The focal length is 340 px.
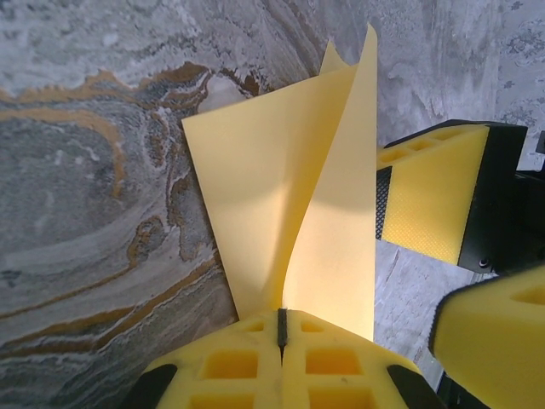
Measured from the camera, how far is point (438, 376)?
36.6cm

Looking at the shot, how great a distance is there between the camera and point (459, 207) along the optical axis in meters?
0.130

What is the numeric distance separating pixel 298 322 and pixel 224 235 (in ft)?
0.091

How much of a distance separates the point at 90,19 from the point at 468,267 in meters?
0.152

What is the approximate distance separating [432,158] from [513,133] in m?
0.032

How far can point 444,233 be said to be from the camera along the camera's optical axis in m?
0.133

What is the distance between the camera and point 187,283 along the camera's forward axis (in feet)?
0.248

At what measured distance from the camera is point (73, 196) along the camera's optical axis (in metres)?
0.055

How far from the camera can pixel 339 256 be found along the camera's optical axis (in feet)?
0.353

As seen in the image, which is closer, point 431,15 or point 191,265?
point 191,265

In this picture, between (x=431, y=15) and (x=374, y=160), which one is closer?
(x=374, y=160)

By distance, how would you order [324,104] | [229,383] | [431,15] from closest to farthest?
[229,383] < [324,104] < [431,15]

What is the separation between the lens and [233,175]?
0.264ft

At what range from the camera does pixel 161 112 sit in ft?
0.217

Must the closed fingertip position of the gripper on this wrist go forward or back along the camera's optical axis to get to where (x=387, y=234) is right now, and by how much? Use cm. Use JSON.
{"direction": "forward", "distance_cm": 3.7}

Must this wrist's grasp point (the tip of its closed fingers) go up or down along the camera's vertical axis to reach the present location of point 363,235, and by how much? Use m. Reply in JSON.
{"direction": "up", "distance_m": 0.025}

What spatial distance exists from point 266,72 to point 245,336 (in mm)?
67

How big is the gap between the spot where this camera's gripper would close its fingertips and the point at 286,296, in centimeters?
1.0

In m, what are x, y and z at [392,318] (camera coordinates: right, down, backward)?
(0.072, 0.070, -0.205)

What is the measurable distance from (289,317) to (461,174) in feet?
0.287

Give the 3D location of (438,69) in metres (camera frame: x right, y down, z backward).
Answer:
(0.114, -0.095, -0.232)

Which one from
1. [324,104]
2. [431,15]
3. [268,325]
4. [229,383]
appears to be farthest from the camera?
[431,15]

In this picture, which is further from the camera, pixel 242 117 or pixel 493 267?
pixel 493 267

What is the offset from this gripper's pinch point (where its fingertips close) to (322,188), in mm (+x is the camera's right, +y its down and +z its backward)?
(13, -40, -9)

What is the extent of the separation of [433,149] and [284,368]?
96 mm

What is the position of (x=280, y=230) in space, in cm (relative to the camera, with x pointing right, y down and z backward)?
(0.1, 0.7, -9.3)

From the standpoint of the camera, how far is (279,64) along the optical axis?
0.094 m
